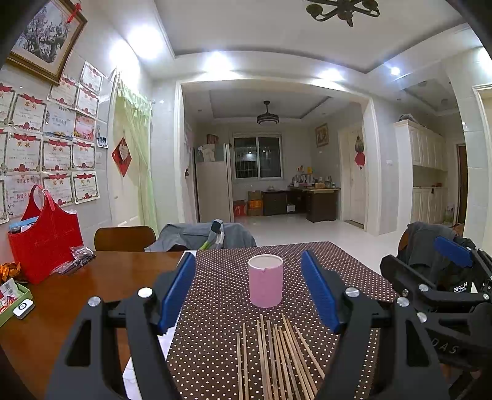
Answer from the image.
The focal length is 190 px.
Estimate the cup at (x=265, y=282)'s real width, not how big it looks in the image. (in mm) Approximately 79 millimetres.
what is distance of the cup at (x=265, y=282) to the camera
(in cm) Approximately 39.0 centimetres.
